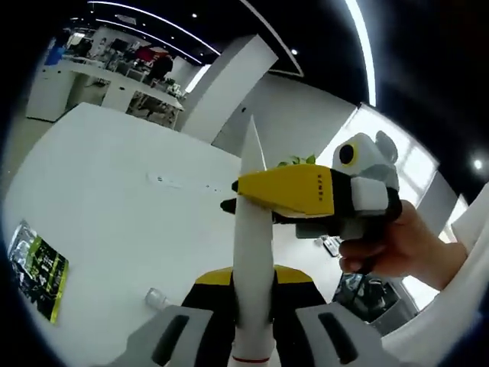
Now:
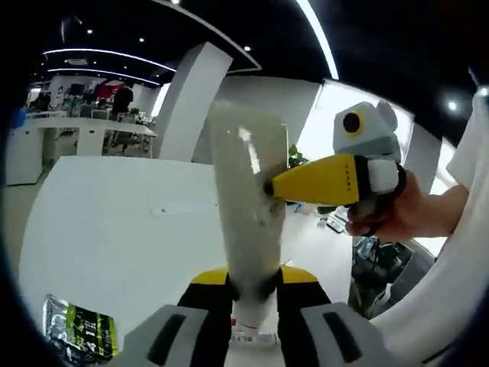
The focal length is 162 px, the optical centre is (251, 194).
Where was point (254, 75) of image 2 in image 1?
[295, 80]
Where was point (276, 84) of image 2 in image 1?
[314, 95]
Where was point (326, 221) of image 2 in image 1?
[324, 241]
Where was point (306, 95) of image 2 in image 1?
[340, 113]
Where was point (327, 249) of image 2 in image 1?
[313, 270]
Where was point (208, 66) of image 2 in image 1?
[252, 59]
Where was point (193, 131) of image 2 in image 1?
[220, 117]
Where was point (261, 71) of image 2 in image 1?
[302, 78]
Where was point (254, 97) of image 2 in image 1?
[288, 101]
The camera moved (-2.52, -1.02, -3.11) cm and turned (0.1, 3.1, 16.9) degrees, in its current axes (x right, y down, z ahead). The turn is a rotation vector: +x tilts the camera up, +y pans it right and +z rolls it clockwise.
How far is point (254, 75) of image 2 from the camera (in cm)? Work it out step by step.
In image 1: (295, 80)
Lens distortion: too large to triangulate
Depth by eye ~ 274.7 cm
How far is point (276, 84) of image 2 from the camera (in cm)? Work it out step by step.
In image 1: (314, 95)
Lens distortion: too large to triangulate
Depth by eye ~ 249.2 cm
